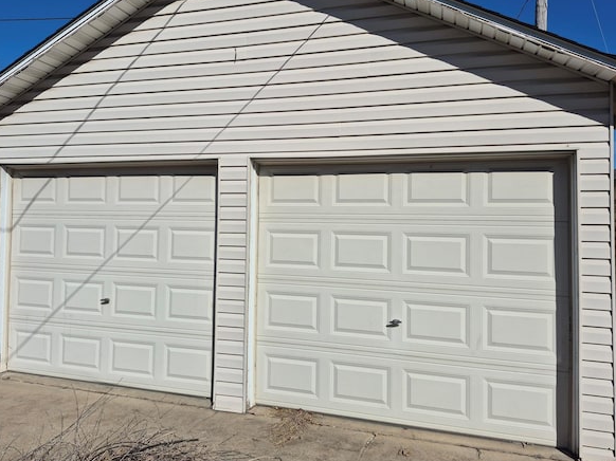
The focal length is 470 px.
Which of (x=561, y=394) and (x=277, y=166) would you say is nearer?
(x=561, y=394)

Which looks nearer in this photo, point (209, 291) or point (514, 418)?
point (514, 418)

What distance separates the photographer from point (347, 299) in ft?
15.2

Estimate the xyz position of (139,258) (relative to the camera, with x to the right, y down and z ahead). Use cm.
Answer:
(-191, 32, 531)

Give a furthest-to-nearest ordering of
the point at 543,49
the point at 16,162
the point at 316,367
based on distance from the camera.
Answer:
the point at 16,162 → the point at 316,367 → the point at 543,49

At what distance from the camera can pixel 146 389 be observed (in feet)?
17.2

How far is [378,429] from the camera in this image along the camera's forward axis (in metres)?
4.41

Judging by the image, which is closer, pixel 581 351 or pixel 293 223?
pixel 581 351

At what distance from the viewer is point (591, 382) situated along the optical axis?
3.89 meters

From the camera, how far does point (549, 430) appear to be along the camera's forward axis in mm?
4097

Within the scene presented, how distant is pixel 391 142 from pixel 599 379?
262 centimetres

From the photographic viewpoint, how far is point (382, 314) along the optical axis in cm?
455

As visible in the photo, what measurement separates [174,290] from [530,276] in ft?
11.7

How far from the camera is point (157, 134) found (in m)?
5.11

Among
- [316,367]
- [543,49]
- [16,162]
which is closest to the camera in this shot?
[543,49]

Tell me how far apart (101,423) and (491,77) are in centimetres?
474

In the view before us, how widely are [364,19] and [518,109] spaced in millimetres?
1662

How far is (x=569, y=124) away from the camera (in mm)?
3990

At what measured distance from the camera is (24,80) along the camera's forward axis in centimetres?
541

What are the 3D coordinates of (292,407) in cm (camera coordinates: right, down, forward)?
(-16, 178, 476)

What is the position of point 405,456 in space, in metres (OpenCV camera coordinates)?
(0.80, 1.85, 3.91)

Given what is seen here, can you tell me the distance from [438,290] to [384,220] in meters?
0.82

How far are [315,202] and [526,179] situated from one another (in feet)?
6.38
